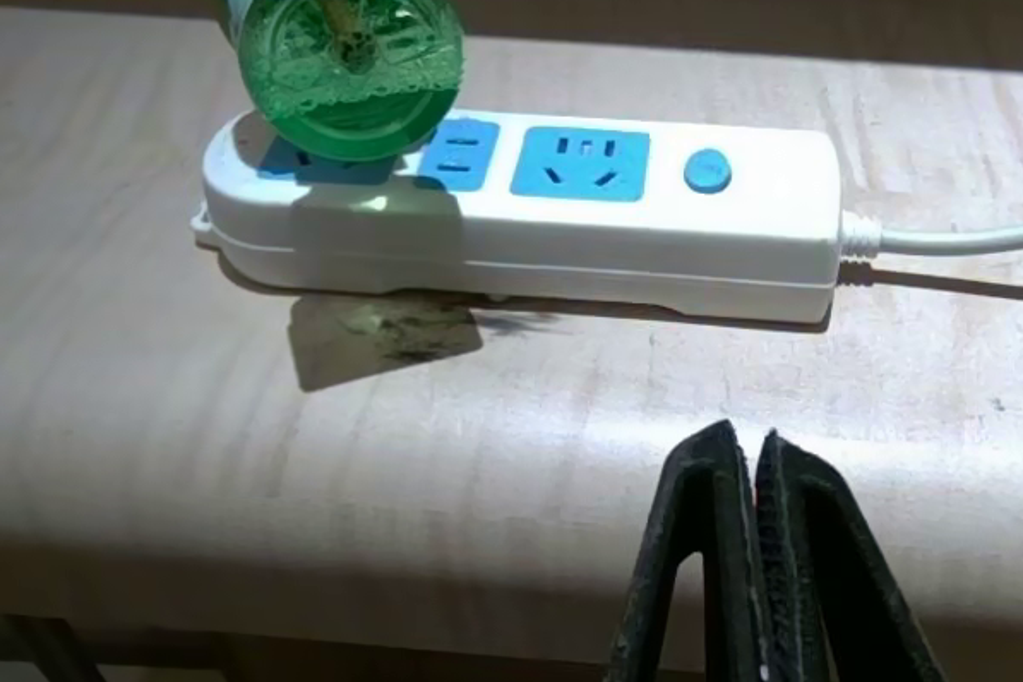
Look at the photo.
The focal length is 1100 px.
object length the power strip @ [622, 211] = 170 millimetres.
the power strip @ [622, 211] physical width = 52 millimetres.
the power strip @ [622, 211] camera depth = 289 millimetres.
